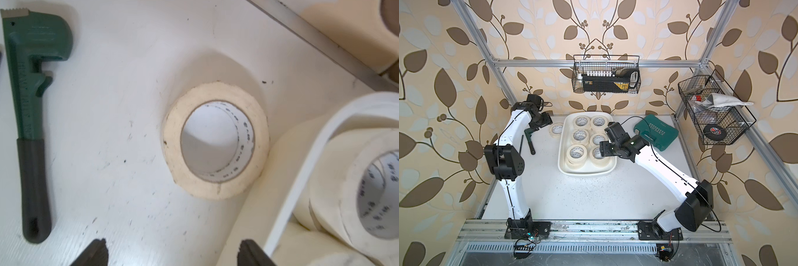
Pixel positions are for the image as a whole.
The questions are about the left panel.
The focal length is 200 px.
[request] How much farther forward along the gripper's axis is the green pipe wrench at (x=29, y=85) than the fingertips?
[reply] Approx. 13.3cm.
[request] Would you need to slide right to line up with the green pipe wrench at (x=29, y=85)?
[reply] No.
